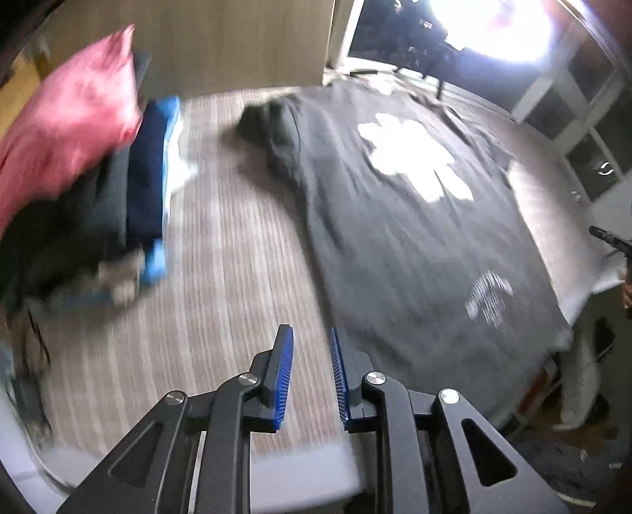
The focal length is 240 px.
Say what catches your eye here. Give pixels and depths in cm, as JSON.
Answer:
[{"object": "dark grey T-shirt", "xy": [415, 237], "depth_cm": 27.4}]

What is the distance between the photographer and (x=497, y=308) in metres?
0.265

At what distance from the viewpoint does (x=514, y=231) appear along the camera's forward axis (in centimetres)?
33.5

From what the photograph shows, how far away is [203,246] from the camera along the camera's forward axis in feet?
0.774

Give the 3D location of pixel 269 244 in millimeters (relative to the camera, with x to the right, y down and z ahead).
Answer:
(-45, -22, 247)

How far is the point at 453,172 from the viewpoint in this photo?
0.348 metres

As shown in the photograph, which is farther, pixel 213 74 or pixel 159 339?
pixel 213 74

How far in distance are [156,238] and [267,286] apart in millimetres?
120

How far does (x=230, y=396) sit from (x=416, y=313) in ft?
0.714

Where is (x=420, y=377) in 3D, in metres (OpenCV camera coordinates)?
(0.108, 0.114, 0.211)

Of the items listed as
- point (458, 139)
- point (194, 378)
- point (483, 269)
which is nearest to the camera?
point (194, 378)

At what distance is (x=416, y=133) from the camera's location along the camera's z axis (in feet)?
1.220

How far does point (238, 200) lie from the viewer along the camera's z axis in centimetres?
26.7

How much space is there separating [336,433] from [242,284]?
0.553 feet

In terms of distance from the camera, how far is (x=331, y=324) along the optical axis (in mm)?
222

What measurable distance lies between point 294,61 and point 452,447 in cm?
55.9

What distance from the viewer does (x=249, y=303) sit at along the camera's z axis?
0.726 feet

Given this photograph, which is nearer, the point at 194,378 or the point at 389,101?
the point at 194,378
